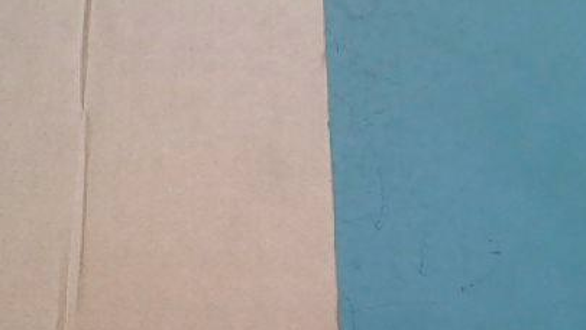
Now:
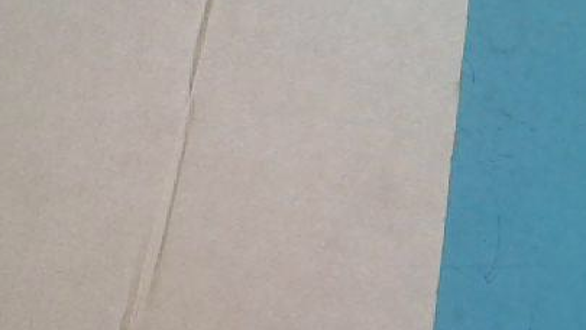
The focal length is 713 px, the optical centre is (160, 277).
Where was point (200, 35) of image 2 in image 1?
[83, 53]
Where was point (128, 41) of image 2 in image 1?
[17, 71]
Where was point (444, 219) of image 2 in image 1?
[331, 180]
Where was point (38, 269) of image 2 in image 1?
out of view
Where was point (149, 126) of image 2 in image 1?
[51, 146]
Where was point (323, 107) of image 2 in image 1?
[206, 99]
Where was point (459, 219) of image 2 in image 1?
[344, 177]
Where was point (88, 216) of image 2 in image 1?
[9, 239]
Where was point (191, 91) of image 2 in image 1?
[84, 107]
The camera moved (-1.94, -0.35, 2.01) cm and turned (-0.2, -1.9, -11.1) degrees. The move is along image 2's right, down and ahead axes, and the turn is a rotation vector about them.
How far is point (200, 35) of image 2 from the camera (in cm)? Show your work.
Same point in image 1: (83, 53)
Lens distortion: small
Corrected for the turn = (83, 53) rotated by (0.2, 1.9, 11.1) degrees = (151, 42)
Parallax in x = 151 - 200 = -49 px
Pixels from centre = 151 - 160 = -9 px
Depth = (focal length × move right - pixels from centre × move ahead) / parallax = (713 × (-1.94) - (-9) × 2.01) / (-49) = (-1383.22 - (-18.09)) / (-49) = -1365.13 / (-49) = 27.9 cm
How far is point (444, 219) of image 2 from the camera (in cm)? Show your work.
Same point in image 1: (331, 180)
Lens distortion: small
Corrected for the turn = (331, 180) rotated by (0.2, 1.9, 11.1) degrees = (372, 214)
Parallax in x = 372 - 444 = -72 px
Pixels from centre = 372 - 160 = 212 px
Depth = (focal length × move right - pixels from centre × move ahead) / parallax = (713 × (-1.94) - 212 × 2.01) / (-72) = (-1383.22 - 426.12) / (-72) = -1809.34 / (-72) = 25.1 cm
